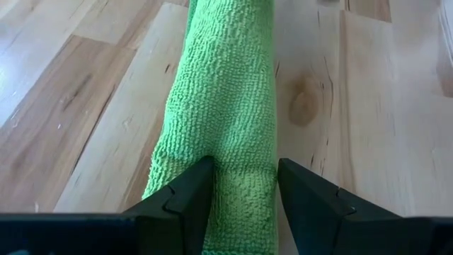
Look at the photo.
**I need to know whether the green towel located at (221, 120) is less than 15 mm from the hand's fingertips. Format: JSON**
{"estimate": false}

